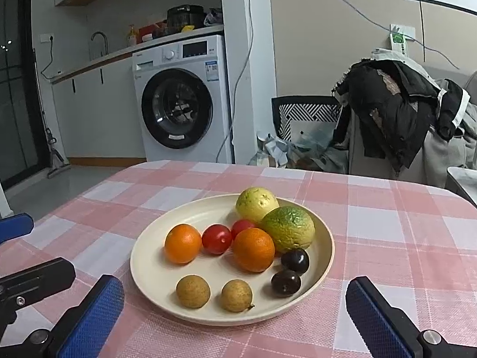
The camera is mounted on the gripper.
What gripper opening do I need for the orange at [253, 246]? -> 3.9 cm
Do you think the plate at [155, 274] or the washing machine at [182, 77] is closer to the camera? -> the plate
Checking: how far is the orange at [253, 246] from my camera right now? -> 23.4 cm
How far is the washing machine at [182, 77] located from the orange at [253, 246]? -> 145.1 cm
